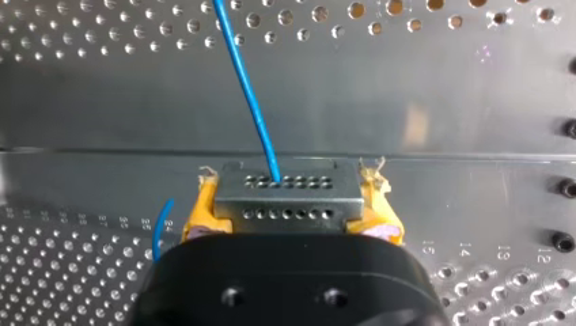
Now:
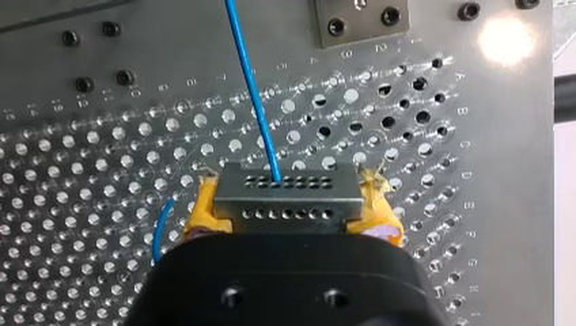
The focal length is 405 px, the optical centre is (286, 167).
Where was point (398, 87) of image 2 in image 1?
out of view
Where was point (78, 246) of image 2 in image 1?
out of view
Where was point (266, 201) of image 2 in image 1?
moved
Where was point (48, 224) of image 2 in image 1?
out of view
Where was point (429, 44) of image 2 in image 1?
out of view
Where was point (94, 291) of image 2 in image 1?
out of view
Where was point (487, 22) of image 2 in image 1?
out of view
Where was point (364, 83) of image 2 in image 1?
out of view
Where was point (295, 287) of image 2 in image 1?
on the gripper
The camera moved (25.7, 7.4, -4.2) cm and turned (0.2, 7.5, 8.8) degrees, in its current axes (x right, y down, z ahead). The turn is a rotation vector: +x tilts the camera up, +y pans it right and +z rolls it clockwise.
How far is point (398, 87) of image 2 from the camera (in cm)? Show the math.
In image 1: out of view, so can't triangulate
Estimated depth ≈ 24.6 cm
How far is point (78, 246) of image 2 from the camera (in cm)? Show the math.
In image 1: out of view, so can't triangulate
Estimated depth ≈ 31.9 cm
